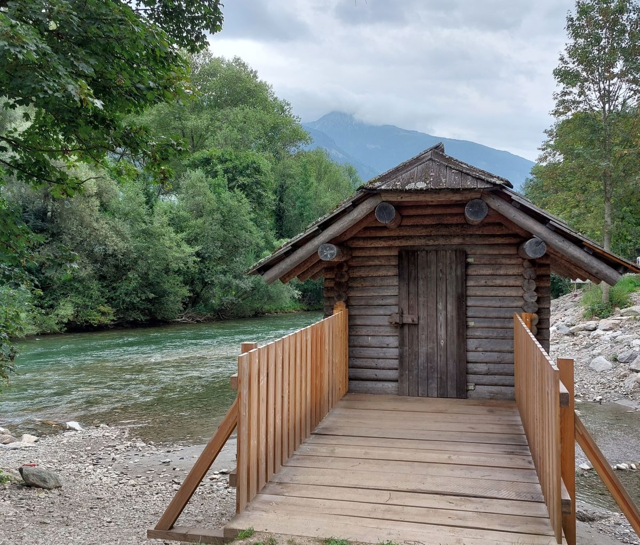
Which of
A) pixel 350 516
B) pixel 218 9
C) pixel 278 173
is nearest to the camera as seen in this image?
pixel 350 516

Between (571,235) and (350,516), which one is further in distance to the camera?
(571,235)

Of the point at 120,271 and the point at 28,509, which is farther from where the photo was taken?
the point at 120,271

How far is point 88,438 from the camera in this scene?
9680mm

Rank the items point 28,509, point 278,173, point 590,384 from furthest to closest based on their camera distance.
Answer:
point 278,173 → point 590,384 → point 28,509

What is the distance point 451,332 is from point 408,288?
0.90 metres

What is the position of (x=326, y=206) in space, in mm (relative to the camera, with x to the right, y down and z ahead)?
(513, -5509, 44562)

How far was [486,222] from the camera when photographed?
7738mm

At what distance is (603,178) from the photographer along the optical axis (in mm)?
20219

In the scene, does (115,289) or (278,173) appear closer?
(115,289)

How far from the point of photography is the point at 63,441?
9500 millimetres

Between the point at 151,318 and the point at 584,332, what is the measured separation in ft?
70.1

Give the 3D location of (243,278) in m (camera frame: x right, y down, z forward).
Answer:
(-4.68, 0.34, 32.59)

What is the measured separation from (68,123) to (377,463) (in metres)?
5.32

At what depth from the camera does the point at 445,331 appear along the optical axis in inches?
311

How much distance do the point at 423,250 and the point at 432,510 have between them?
4.43m

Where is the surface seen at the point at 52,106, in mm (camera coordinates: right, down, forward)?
(-2988, -1853, 5941)

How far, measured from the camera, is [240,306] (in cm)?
3350

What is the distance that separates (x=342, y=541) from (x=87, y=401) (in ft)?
33.6

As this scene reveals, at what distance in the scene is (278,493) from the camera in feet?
15.0

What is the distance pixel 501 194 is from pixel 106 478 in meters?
6.79

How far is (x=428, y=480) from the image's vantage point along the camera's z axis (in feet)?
15.8

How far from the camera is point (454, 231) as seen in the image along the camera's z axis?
786 centimetres
